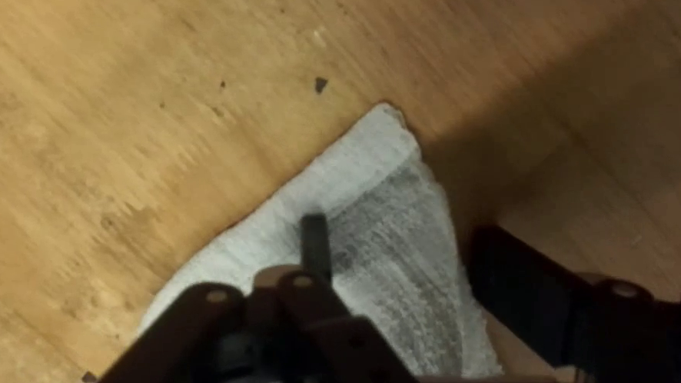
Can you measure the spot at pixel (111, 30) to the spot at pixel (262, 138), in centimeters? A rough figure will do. 5
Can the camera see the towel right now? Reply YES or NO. YES
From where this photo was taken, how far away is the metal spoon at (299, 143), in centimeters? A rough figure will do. no metal spoon in view
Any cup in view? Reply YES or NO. NO
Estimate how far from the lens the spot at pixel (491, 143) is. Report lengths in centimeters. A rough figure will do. 15
